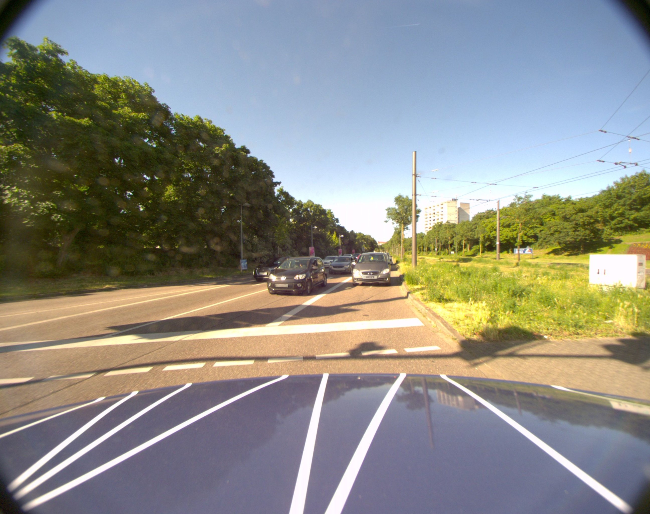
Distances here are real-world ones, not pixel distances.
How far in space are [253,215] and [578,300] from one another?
24.3m

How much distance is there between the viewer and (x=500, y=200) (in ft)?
98.6

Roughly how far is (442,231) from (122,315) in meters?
61.1

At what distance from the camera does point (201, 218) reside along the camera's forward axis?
1792 cm

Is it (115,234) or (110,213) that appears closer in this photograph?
(110,213)

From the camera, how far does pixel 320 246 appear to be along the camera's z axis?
2069 inches

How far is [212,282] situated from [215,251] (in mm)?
9774

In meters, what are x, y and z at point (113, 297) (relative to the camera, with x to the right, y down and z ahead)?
(-9.33, 1.66, 10.00)

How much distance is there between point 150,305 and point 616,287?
1489 centimetres

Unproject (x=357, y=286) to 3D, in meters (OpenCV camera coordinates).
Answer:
(1.55, 1.31, 11.16)

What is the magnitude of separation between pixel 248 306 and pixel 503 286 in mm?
8469

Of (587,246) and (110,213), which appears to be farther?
(587,246)

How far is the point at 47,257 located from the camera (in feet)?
39.7

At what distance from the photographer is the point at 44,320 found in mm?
6416

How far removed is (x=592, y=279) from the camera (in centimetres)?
823

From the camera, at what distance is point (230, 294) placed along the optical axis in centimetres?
989

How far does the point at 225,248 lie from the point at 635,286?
87.7 ft

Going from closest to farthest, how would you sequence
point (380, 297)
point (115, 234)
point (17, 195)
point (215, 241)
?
point (380, 297) < point (17, 195) < point (115, 234) < point (215, 241)

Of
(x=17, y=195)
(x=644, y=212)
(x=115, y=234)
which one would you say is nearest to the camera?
(x=17, y=195)

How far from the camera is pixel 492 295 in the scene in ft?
22.2

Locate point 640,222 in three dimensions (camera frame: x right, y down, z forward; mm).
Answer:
(49032, -5717, 35583)

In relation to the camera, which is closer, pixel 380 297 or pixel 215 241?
pixel 380 297

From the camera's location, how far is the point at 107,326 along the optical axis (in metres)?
5.66
